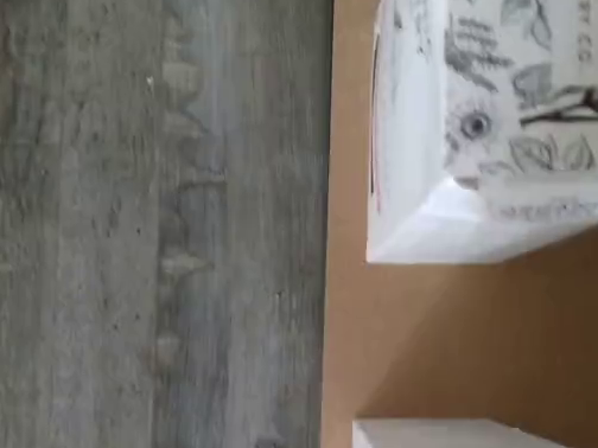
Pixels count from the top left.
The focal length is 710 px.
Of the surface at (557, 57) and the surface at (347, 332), the surface at (557, 57) is higher.
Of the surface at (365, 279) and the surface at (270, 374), the surface at (270, 374) is lower.
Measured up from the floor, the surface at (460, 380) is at 7.2 centimetres.
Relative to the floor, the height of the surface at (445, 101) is 25.1 centimetres.
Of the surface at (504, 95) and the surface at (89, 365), the surface at (89, 365) is lower.
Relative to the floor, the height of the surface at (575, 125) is 25.8 centimetres.
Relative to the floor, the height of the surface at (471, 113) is 25.4 centimetres.
